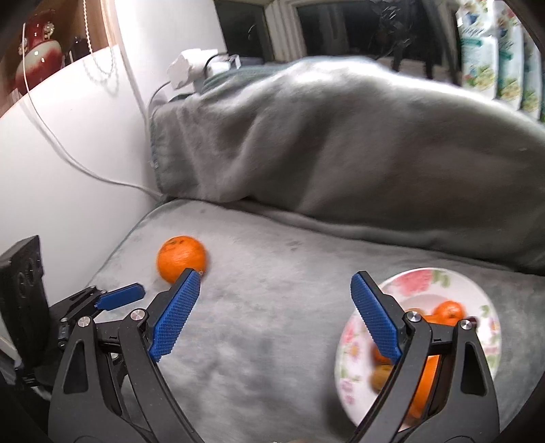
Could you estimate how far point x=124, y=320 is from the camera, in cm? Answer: The depth is 6.1 cm.
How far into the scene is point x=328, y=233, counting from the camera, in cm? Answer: Depth: 28.7 cm.
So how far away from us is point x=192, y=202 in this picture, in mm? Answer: I'd estimate 405 mm.
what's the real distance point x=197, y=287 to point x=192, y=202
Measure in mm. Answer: My estimate is 326 mm.
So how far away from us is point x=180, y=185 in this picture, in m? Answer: 0.388 m or so.
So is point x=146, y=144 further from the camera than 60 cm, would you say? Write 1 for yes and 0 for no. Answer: 0
